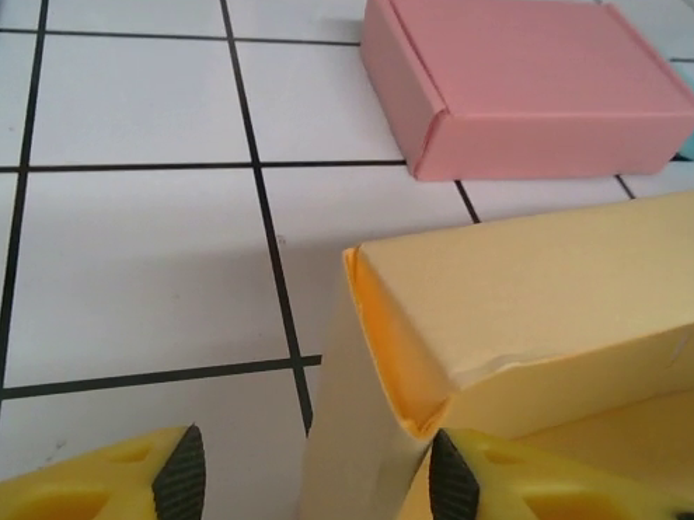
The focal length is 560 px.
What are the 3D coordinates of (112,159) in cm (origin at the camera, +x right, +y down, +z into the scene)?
(-10.4, -4.5, 23.7)

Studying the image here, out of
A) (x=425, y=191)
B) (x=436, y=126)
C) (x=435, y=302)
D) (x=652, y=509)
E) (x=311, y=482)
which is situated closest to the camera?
(x=652, y=509)

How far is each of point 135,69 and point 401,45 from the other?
0.135 m

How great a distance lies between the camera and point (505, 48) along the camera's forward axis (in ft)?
0.937

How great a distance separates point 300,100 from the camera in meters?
0.290

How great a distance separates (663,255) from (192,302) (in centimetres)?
15.2

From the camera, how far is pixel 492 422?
7.79 inches

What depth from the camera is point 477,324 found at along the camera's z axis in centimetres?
10.0

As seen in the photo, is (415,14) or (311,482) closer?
(311,482)

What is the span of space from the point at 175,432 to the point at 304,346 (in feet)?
0.400

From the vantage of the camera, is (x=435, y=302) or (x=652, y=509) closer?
(x=652, y=509)

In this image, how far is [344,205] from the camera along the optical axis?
254 mm

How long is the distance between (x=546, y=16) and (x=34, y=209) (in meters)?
0.283

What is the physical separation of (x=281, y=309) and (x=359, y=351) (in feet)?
0.365

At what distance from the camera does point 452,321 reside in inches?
3.93

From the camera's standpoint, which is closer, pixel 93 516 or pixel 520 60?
pixel 93 516

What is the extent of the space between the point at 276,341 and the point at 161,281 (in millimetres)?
50

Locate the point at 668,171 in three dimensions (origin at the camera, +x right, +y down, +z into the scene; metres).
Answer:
(0.183, -0.051, 0.327)

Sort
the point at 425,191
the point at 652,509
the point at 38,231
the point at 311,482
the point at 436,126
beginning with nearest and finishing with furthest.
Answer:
the point at 652,509, the point at 311,482, the point at 38,231, the point at 436,126, the point at 425,191

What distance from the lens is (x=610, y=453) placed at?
21.1cm

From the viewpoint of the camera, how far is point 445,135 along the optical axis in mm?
252

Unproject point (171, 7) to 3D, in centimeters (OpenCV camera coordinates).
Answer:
(-10.2, -14.7, 31.4)

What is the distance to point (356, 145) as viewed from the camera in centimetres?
28.0
